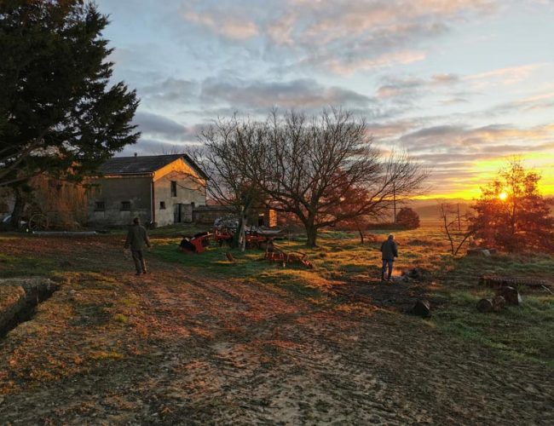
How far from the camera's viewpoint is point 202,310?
9.10 metres

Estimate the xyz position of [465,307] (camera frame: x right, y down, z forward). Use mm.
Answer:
(5178, 2606, 11023)

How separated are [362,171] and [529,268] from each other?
10552 mm

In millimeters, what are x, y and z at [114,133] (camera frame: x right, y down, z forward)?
(-5933, -2912, 14688)

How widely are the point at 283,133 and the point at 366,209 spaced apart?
24.0 ft

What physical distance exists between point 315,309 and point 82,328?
5.24 meters

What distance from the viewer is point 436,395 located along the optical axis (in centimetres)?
522

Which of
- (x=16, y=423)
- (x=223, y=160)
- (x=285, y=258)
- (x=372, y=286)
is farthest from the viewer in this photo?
(x=223, y=160)

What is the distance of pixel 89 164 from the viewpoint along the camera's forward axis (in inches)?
565

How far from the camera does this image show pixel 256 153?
23.1 meters

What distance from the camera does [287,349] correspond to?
6.68 metres

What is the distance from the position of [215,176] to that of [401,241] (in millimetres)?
17924

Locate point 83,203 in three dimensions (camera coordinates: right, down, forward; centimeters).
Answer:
(-1431, -72, 2967)

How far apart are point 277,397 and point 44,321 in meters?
4.91

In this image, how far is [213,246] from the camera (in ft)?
73.4

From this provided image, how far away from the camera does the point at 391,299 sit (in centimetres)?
1183

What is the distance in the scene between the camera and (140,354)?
5988 millimetres

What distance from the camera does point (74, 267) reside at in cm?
1327

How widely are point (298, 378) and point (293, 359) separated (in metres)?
0.80

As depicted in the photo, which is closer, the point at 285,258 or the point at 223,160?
the point at 285,258

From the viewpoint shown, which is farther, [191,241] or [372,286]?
[191,241]

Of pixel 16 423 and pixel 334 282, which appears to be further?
pixel 334 282

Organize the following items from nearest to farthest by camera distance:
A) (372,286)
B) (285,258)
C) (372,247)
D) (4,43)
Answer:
(4,43) → (372,286) → (285,258) → (372,247)
